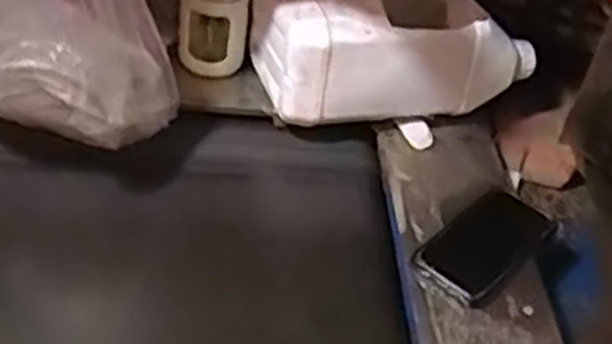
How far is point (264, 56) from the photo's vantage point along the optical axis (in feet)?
3.21

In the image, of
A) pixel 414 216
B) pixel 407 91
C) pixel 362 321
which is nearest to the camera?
pixel 362 321

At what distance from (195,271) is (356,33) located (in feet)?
0.95

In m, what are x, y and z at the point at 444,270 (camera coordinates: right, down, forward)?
(0.127, 0.090, 0.796)

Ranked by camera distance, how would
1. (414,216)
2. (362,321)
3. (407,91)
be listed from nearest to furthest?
1. (362,321)
2. (414,216)
3. (407,91)

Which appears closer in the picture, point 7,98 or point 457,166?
point 7,98

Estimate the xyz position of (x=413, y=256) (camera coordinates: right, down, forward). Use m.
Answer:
(0.101, 0.079, 0.818)

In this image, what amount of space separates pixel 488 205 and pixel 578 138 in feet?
0.64

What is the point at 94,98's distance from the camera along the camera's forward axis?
75.1 centimetres

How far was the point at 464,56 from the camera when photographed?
3.004 feet

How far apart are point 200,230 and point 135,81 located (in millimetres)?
156

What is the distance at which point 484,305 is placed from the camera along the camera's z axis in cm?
77.9

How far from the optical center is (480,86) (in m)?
0.94

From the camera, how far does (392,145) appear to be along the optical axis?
3.121ft

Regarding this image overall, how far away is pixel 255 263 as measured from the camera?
812 mm

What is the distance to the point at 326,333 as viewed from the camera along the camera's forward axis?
765 millimetres

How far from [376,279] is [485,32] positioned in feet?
0.98

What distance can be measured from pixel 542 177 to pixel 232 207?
1.241 feet

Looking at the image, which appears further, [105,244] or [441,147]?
[441,147]

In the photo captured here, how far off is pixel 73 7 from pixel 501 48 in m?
0.45

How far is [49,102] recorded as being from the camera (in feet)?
2.56

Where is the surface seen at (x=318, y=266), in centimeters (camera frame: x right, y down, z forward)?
(1.2, 8.7, 80.6)

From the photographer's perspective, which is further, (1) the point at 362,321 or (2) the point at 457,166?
(2) the point at 457,166
